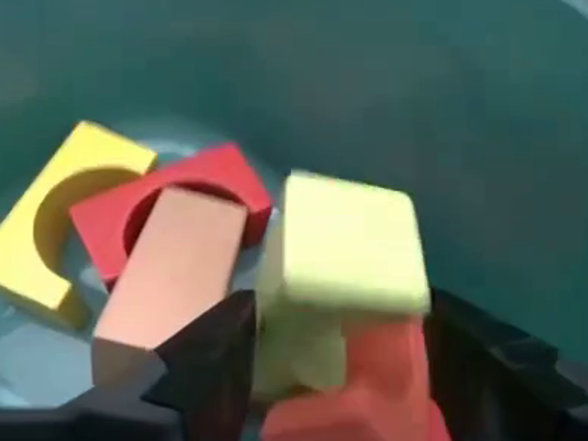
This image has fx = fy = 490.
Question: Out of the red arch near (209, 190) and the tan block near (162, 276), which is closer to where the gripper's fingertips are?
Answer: the tan block

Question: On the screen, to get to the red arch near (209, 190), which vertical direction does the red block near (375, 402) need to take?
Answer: up

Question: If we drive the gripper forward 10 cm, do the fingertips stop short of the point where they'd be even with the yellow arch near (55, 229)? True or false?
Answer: false

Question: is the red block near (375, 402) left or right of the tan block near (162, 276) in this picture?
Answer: right

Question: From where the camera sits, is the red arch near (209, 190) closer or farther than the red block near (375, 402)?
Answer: farther

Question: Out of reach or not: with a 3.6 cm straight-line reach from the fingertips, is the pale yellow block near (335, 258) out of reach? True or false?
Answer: false

